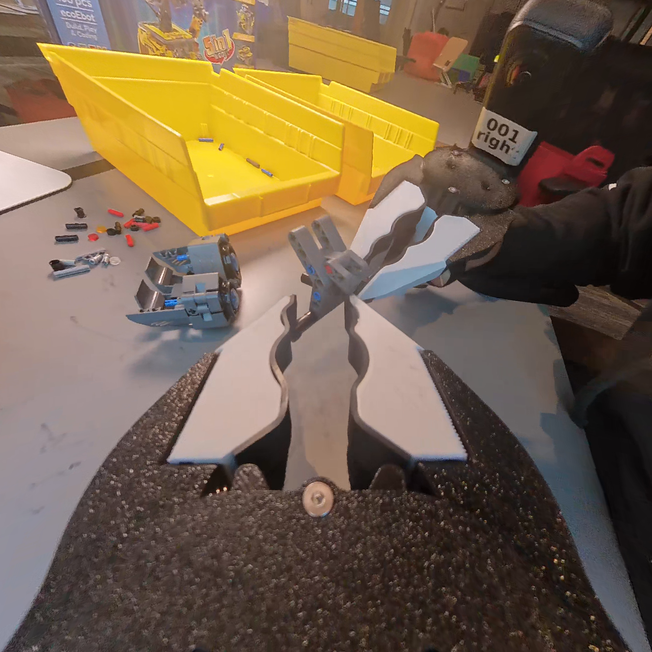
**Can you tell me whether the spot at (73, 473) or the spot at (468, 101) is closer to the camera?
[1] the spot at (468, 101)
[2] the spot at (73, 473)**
2

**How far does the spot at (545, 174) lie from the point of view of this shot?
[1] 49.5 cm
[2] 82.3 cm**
2

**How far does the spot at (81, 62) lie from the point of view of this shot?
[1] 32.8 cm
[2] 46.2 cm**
1

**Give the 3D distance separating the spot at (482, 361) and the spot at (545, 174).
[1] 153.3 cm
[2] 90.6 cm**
2

